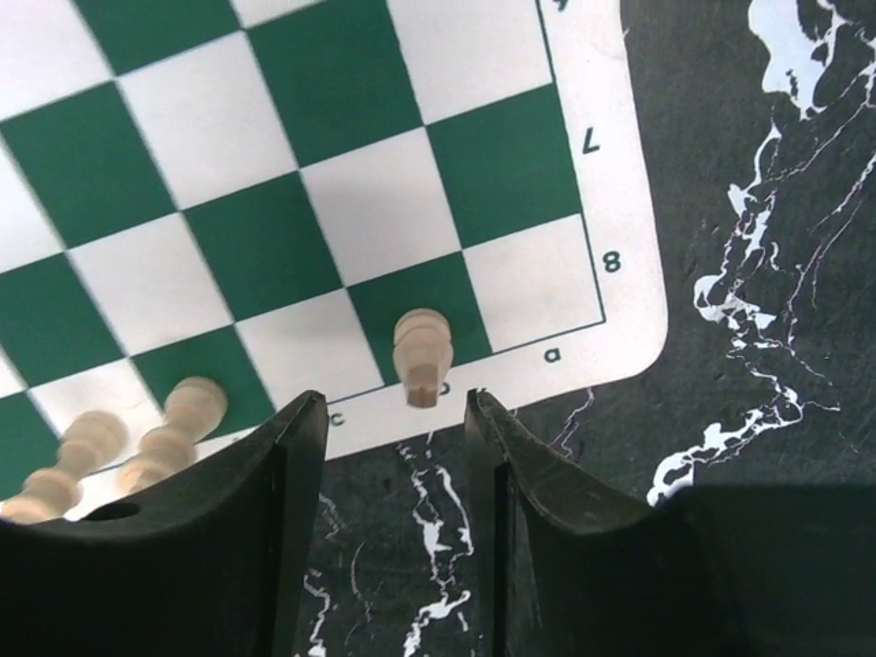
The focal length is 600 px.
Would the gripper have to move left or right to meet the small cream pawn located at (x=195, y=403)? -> Left
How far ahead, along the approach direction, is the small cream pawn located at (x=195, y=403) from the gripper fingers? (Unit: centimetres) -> Approx. 2.0 centimetres
